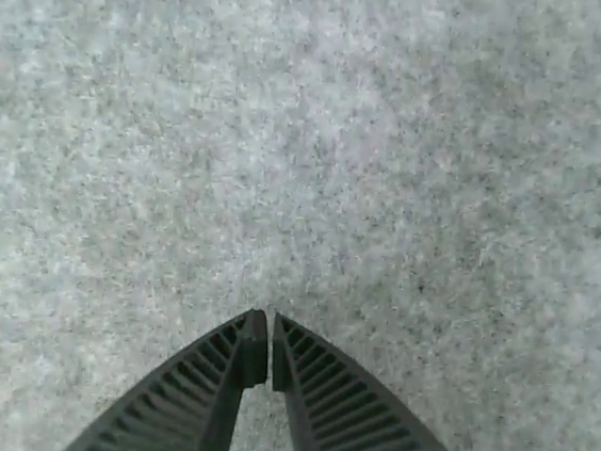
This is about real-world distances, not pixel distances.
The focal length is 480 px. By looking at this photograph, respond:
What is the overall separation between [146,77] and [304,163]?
5.3 centimetres

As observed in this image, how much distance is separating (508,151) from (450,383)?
7.0 centimetres

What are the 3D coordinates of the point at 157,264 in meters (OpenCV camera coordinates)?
(-0.041, 0.011, 0.137)

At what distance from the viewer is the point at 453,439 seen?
13.5 centimetres

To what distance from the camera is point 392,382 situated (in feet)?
0.446

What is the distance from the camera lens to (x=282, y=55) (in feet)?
0.479

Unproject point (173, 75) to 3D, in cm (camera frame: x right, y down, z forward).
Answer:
(-3.8, -4.5, 14.4)

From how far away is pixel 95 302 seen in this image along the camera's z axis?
0.134 meters

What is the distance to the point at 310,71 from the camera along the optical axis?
146 millimetres

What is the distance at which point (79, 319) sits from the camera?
0.439 ft

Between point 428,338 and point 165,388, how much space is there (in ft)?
0.252

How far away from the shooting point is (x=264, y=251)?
139 mm

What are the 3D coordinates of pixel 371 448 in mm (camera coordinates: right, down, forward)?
(12, 38, 82)

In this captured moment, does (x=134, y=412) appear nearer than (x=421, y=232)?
Yes

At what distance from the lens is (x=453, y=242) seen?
142 mm

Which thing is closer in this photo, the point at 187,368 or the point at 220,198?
the point at 187,368

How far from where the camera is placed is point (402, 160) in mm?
144

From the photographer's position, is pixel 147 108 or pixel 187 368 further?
pixel 147 108

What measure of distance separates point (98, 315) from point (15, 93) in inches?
2.72

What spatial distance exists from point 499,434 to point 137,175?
0.127m

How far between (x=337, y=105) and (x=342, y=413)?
9.0 centimetres
